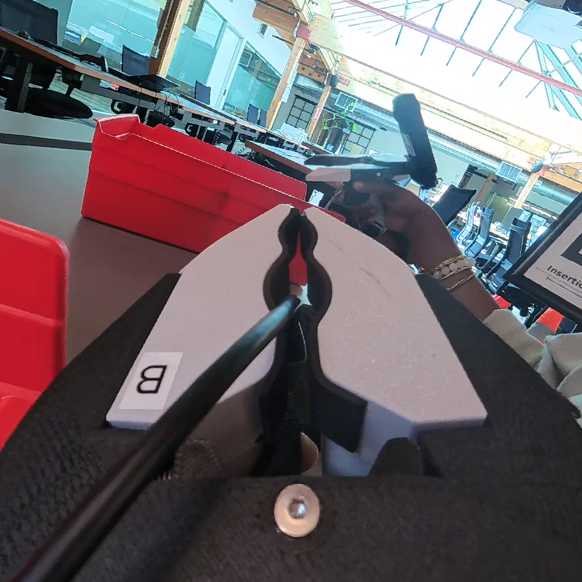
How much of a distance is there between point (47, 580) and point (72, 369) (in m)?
0.04

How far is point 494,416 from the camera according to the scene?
69 mm

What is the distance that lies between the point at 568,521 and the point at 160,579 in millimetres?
51

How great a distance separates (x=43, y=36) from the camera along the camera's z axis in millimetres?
2613

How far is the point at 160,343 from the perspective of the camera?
0.09m

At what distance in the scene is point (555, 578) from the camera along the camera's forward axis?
0.155 ft

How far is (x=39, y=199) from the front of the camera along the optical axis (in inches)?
16.19

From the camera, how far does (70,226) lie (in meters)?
0.38

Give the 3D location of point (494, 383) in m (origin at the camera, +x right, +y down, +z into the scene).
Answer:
(0.037, 0.016, 0.074)

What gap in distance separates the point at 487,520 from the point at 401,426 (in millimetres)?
15

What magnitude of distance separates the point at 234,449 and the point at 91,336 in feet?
0.75

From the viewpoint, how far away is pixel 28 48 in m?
1.98

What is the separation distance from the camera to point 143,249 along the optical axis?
1.331 feet

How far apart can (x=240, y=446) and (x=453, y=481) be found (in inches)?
1.18

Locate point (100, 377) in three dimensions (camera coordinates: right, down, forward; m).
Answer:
(-0.036, 0.015, 0.078)

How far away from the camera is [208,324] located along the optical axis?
0.293 ft

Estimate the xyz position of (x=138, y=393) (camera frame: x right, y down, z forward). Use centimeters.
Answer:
(-2.7, 1.8, 7.5)
